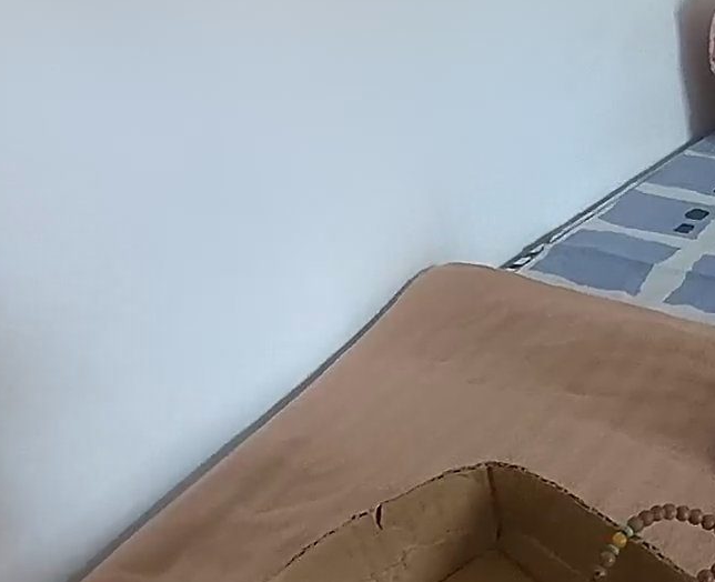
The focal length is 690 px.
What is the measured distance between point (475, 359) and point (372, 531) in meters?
0.222

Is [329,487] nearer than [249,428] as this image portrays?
Yes

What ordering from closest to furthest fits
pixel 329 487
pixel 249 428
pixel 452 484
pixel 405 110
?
pixel 452 484 → pixel 329 487 → pixel 249 428 → pixel 405 110

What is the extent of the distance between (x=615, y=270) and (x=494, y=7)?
27.6 cm

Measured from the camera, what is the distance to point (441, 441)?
413 mm

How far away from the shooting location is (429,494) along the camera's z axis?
0.293 meters

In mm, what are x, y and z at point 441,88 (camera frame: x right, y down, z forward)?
(66, -179, 576)

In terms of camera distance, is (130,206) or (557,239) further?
(557,239)

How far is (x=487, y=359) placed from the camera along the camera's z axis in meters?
0.483

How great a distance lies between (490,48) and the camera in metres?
0.612

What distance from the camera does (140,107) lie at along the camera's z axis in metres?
0.394

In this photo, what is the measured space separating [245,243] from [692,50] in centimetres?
83.6

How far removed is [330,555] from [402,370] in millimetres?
225

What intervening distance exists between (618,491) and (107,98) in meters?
0.369

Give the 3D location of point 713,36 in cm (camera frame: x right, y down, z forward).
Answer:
(48.1, -40.6, 85.3)

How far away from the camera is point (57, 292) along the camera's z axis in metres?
0.373

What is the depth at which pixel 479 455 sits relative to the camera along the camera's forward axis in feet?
1.290

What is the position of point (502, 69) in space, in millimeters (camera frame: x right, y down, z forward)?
(129, -219, 627)

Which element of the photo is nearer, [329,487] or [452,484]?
[452,484]

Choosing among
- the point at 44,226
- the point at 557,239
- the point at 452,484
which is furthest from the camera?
the point at 557,239

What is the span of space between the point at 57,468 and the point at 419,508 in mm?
231

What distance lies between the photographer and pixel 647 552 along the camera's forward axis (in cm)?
23.0

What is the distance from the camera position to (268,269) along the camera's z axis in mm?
480
